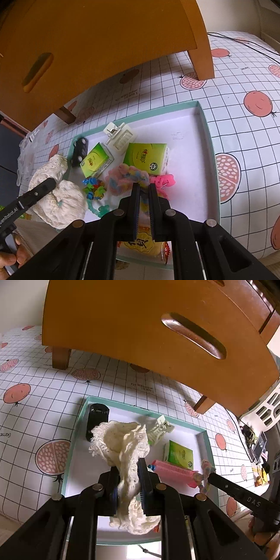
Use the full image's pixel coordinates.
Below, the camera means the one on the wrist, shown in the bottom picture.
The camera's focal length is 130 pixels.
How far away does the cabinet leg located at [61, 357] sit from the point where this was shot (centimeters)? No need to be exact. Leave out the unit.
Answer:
25
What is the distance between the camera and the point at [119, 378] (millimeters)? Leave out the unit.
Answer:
334
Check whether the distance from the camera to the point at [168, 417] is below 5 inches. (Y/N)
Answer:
N.
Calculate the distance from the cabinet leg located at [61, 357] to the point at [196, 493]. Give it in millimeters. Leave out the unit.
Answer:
431
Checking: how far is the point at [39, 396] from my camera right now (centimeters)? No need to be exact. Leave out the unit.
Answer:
21
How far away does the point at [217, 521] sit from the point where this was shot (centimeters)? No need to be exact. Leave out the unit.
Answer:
5
